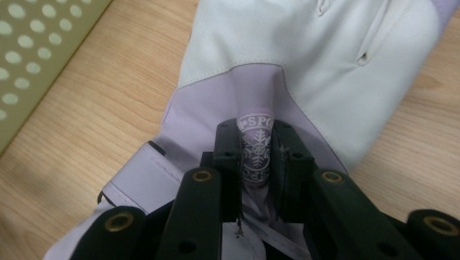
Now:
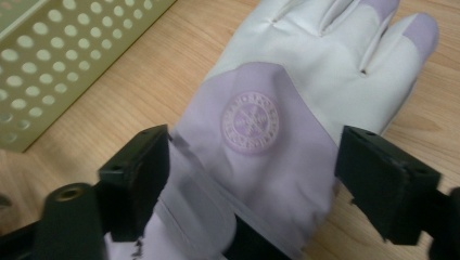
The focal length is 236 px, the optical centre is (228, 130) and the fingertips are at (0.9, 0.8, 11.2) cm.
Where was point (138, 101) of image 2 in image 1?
[106, 100]
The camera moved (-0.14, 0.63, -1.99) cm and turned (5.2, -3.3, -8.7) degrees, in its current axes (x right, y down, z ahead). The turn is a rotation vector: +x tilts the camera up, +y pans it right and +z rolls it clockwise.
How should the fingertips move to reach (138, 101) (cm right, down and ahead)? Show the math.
In image 1: (106, 100)
Lens distortion: small
Corrected for the turn = (106, 100) rotated by (-5.2, 3.3, 8.7) degrees = (128, 106)
Disparity in x = 128 - 138 = -10 px
Pixels from centre = 128 - 228 = -100 px
Depth = (focal length * move right - pixels from centre * move ahead) / disparity = (236 * (-0.14) - (-100) * (-1.99)) / (-10) = (-33.04 - 199) / (-10) = -232.04 / (-10) = 23.2 cm
Right of the camera = (x - centre x) * depth / focal length = (138 - 228) * 23.2 / 236 = -8.8 cm
Down from the camera = (y - centre y) * depth / focal length = (101 - 130) * 23.2 / 236 = -2.9 cm
From the fingertips = (right, down, depth) - fingertips = (-8.8, -2.9, 23.2) - (0.9, 0.8, 11.2) = (-9.7, -3.7, 12.0) cm
Between the fingers? no
